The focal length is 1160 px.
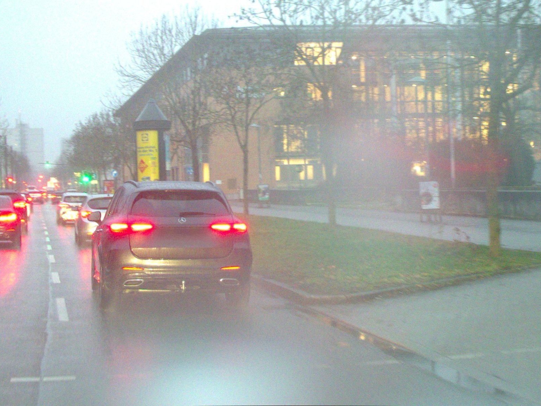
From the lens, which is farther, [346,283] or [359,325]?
[346,283]

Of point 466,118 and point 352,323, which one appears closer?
point 352,323

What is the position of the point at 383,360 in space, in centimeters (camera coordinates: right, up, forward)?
(102, -141, 1043)

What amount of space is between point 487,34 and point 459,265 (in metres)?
4.92

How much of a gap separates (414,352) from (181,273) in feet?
11.8

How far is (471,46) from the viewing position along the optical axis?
2210cm

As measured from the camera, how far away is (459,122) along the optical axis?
48.9 m

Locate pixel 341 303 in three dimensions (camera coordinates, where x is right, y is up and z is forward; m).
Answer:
(0.89, -1.24, 14.45)

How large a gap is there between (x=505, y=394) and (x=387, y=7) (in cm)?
2489

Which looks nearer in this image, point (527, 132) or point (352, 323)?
point (352, 323)

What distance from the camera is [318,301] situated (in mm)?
14657

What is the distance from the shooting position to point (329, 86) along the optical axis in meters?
31.7

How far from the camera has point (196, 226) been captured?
13.5 meters

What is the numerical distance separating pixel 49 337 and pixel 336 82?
1997 centimetres

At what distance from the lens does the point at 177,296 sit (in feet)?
44.1

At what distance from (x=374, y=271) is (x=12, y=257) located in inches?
597

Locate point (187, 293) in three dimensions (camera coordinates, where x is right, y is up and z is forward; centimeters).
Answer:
(-97, -104, 1349)

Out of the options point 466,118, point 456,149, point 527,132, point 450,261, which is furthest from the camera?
point 456,149

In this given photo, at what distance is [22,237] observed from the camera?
31.7 m

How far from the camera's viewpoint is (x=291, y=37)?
3152cm

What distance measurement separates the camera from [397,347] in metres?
11.1

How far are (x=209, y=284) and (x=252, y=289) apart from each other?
0.51 m

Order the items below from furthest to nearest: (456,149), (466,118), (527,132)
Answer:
(456,149)
(466,118)
(527,132)
